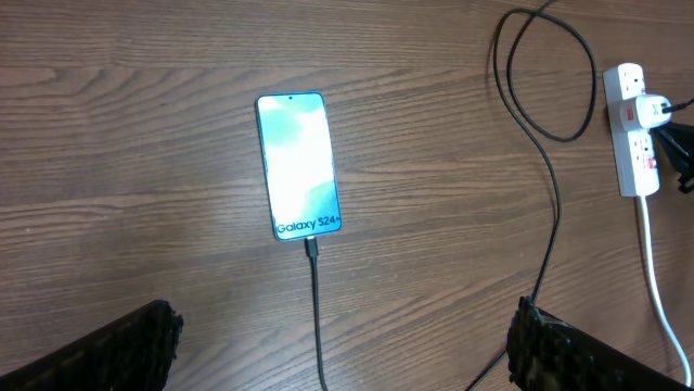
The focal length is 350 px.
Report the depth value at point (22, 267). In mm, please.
310 mm
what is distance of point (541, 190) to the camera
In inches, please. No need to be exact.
20 in
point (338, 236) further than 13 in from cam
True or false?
True
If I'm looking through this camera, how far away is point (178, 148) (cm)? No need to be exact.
35 cm
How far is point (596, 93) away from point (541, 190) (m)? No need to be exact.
0.20 m
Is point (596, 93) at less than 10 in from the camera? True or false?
False
